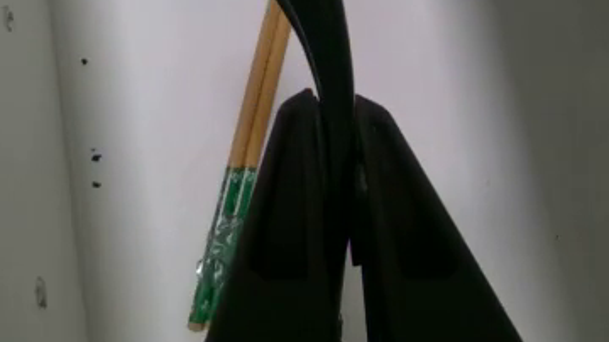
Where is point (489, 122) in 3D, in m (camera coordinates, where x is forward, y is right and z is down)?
(0.282, 0.094, -0.025)

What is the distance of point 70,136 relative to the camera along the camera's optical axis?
0.26 m

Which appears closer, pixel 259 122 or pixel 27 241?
pixel 27 241

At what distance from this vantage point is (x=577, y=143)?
286 mm

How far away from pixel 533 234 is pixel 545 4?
0.12 meters

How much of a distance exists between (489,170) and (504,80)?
4.8cm

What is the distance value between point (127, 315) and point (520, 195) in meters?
0.20

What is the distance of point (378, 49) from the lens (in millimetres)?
282

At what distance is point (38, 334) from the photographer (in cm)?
19.3

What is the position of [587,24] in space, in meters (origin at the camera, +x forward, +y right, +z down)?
(0.292, 0.151, -0.079)

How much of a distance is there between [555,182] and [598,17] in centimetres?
9.4

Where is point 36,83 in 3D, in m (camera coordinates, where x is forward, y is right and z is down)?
(0.231, -0.115, -0.037)

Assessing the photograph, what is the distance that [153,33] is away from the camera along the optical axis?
0.898ft

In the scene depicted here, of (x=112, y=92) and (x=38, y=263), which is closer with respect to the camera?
(x=38, y=263)

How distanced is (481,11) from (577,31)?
54 millimetres

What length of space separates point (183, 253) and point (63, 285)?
2.17 inches

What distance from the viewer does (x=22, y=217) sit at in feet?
0.64

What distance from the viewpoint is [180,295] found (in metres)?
0.26

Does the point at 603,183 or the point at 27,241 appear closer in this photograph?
the point at 27,241

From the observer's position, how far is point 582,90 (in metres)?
0.29

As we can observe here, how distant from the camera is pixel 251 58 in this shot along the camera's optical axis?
276 millimetres
